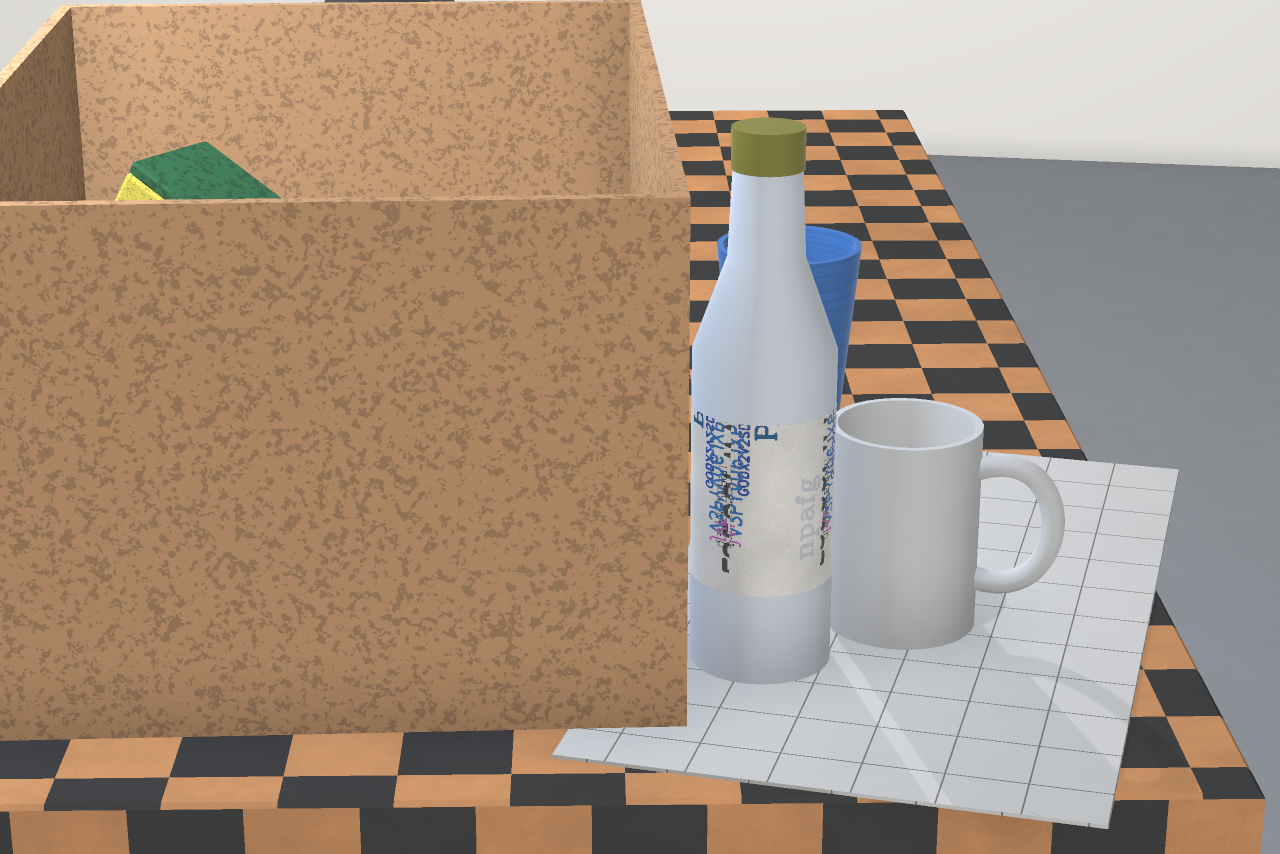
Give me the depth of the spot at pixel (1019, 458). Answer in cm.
108.0 cm

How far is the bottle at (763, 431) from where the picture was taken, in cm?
101.8 cm

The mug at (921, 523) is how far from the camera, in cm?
106.8 cm

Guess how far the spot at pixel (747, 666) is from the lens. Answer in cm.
105.4 cm

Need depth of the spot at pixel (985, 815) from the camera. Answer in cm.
97.1 cm

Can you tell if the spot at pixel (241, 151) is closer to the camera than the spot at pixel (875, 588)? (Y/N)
N

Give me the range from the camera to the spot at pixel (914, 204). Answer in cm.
178.5 cm

